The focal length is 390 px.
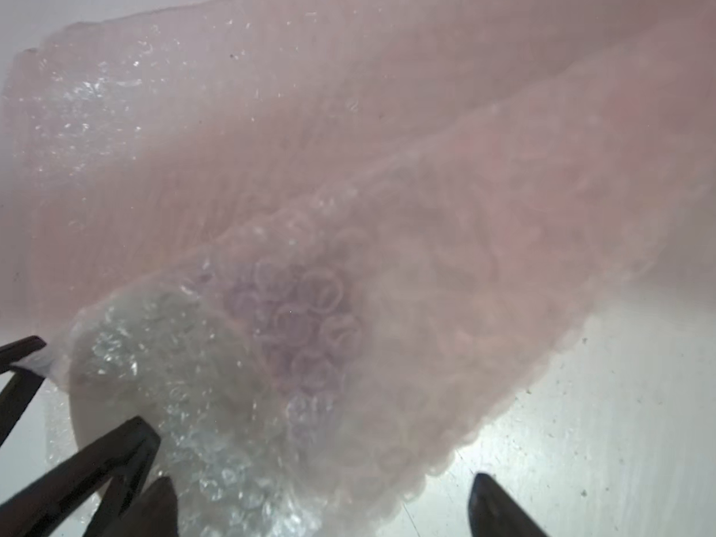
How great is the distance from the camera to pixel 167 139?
20.5 cm

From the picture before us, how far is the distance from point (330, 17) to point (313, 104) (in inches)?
1.38

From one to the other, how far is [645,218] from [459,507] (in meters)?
0.14

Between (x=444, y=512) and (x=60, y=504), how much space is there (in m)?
0.16

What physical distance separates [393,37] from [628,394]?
167mm

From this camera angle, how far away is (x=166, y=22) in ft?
0.65

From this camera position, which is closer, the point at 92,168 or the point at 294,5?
the point at 294,5

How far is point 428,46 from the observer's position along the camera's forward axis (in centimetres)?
16.7

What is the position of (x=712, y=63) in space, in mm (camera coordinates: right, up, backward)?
(121, 66, -145)

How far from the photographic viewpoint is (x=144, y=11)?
0.20 meters

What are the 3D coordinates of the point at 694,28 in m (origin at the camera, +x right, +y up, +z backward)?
(0.116, 0.077, -0.145)

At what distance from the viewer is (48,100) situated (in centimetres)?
22.5

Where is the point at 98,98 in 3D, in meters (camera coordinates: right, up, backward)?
(-0.151, 0.092, -0.215)

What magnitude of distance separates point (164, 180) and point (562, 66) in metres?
0.19

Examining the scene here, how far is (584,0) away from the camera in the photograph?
0.15m

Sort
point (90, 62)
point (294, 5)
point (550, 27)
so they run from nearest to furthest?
1. point (550, 27)
2. point (294, 5)
3. point (90, 62)

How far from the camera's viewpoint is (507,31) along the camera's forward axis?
0.16 m

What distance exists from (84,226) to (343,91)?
0.580ft

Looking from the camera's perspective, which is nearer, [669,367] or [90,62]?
[669,367]

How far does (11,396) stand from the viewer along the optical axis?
0.543 feet

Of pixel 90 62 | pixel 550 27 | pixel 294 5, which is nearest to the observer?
pixel 550 27

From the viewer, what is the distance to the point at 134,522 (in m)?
0.07

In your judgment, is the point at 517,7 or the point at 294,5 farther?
the point at 294,5
